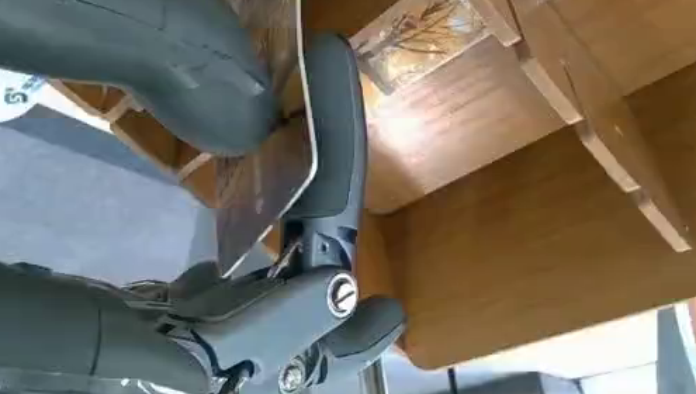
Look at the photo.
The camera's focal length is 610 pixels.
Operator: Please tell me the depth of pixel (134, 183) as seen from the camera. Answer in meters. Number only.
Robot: 1.720
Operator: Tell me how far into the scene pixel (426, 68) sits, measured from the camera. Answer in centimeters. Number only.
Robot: 19.4
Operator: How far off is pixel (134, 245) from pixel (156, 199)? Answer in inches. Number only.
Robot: 13.3
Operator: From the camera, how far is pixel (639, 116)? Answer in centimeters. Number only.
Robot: 20.0
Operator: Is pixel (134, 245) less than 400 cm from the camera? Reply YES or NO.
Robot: YES
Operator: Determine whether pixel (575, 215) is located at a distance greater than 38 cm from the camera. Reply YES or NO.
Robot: NO
